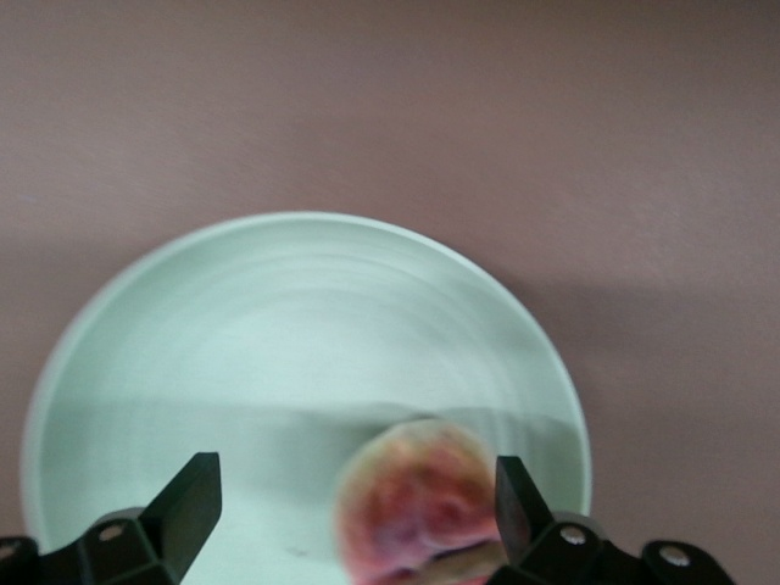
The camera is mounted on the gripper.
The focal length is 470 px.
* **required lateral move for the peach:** right
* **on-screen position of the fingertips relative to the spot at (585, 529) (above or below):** above
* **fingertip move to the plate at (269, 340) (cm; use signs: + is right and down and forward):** (-4.3, -3.4, 4.7)
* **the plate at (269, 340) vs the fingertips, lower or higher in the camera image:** higher
